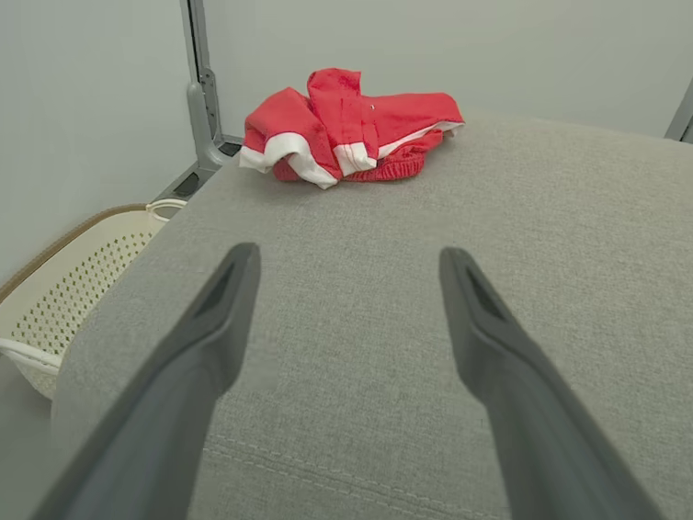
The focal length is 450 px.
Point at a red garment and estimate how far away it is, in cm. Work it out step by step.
Pixel: (324, 138)
Endpoints: (252, 112), (432, 148)
Size in pixels = √((432 − 252)² + (148 − 112)²) = 184 px
True size ≈ 16.3 cm
Depth = focal length × true size / size in pixels = 450 × 16.3 / 184 = 39.9 cm
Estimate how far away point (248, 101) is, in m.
1.076
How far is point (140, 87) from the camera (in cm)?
77.6
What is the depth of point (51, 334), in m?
0.638
